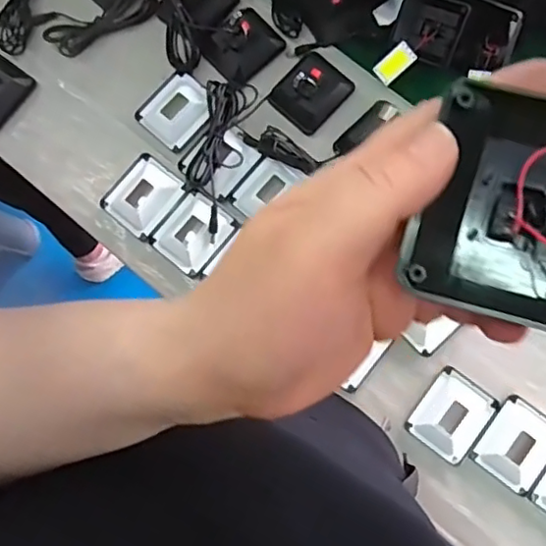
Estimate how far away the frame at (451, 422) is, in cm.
60.1
